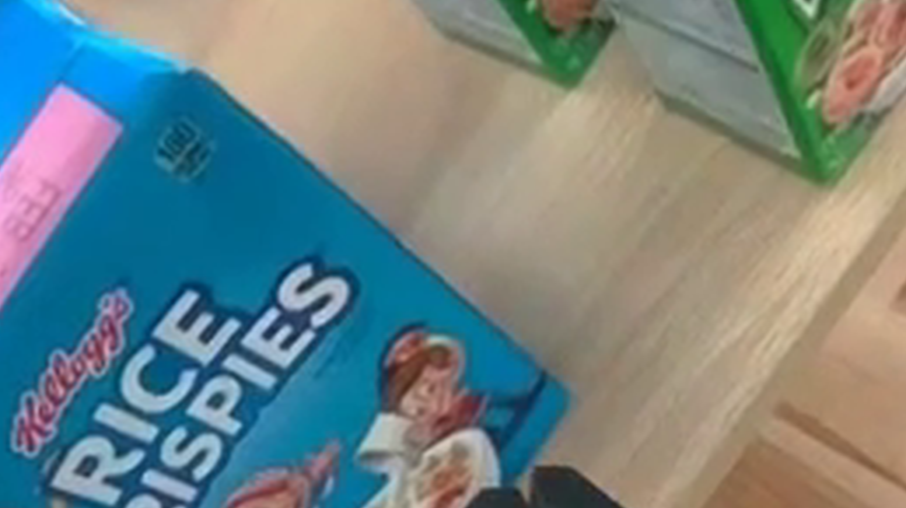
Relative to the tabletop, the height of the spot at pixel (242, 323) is 9.0 cm.
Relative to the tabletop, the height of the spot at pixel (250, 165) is 10.5 cm.
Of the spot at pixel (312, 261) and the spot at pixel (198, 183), the spot at pixel (198, 183) is higher.
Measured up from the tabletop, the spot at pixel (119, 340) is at 10.5 cm.
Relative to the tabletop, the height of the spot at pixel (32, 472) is 10.5 cm.
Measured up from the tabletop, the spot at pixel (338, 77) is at 0.0 cm.
